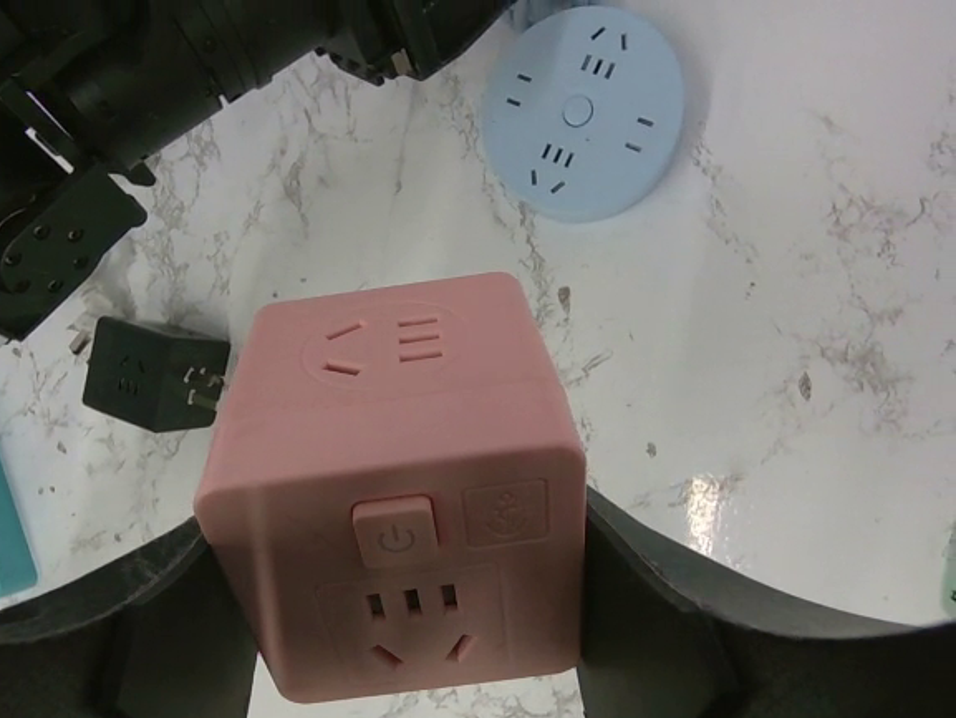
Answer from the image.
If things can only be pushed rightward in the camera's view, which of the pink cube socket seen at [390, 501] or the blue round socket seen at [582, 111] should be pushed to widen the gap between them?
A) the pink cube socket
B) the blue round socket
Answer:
B
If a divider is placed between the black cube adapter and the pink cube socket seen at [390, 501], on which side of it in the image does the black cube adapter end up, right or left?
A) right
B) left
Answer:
B
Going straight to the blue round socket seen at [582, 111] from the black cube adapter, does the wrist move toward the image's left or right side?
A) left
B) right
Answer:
B
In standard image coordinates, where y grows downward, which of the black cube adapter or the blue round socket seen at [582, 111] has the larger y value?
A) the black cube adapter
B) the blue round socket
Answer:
A
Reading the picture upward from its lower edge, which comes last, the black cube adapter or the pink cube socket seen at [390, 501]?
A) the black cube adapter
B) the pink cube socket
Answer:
A
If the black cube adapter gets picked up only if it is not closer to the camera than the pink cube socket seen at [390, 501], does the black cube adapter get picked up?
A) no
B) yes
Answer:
B
